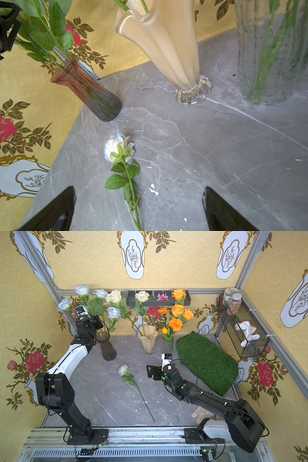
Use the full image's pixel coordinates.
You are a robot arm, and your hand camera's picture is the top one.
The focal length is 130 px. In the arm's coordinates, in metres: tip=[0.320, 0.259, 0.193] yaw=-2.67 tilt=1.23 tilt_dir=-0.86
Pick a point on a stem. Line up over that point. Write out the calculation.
Stem: at (133, 195)
Spot straight below the gripper: (201, 217)
Gap right in the picture ≈ -0.120 m
Gap up in the picture ≈ 0.039 m
Picture right, in the arm's axes = (cos(yaw), sin(yaw)) = (cos(-2.67), sin(-2.67)) = (-0.891, -0.454)
Picture up, in the arm's axes = (-sin(yaw), cos(yaw)) = (0.454, -0.891)
Move = gap right × picture right + gap up × picture up = -0.120 × (-0.891, -0.454) + 0.039 × (0.454, -0.891) = (0.125, 0.020) m
Goal = tip + move = (0.320, 0.259) + (0.125, 0.020) = (0.445, 0.279) m
Distance to move = √(0.125² + 0.020²) = 0.127 m
Already lined up (within 0.02 m)? 0.127 ≥ 0.02, so no
